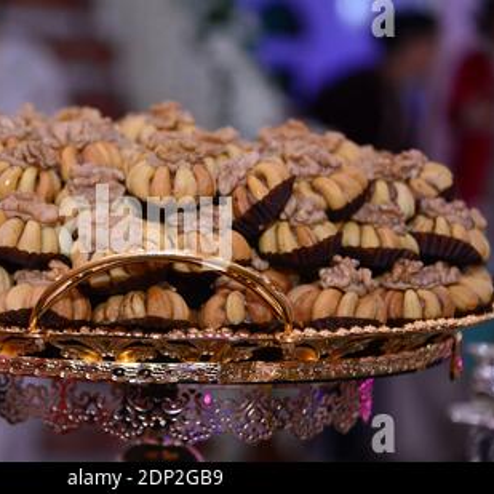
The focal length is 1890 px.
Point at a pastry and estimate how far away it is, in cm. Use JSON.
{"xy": [320, 167], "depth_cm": 91.8}
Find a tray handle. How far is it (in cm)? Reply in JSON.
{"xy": [183, 258], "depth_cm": 82.6}
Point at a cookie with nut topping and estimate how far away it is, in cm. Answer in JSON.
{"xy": [339, 298], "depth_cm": 86.0}
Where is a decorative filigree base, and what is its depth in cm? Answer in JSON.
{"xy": [173, 408], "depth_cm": 88.1}
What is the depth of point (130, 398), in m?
0.890
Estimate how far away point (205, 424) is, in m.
0.881
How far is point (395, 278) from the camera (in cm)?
88.5
